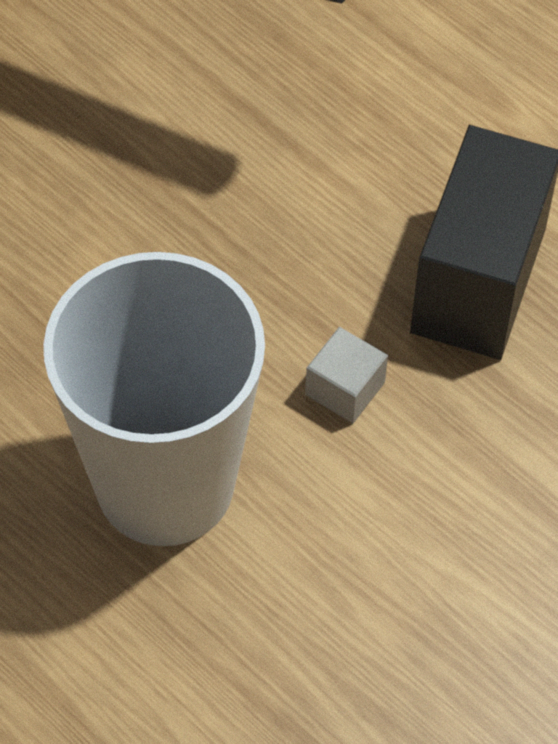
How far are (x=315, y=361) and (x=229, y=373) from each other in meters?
0.054

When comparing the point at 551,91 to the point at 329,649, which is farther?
the point at 551,91

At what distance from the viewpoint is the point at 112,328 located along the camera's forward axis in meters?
0.770

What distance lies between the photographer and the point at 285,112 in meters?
0.907

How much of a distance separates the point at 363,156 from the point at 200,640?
226 millimetres

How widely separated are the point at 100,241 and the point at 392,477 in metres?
0.157

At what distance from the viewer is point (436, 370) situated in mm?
846

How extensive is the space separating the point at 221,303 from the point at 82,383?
0.200 feet

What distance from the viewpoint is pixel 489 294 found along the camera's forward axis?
81.1cm

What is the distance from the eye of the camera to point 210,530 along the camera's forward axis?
810 millimetres

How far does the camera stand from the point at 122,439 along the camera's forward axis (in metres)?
0.712

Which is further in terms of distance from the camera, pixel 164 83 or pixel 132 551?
pixel 164 83

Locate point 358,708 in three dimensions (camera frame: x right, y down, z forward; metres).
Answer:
(0.029, 0.121, 0.776)

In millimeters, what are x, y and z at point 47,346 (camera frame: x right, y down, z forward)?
(-78, -8, 729)

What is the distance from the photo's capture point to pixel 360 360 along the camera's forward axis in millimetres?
822

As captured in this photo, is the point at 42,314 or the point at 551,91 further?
the point at 551,91

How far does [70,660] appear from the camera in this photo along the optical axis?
784 mm
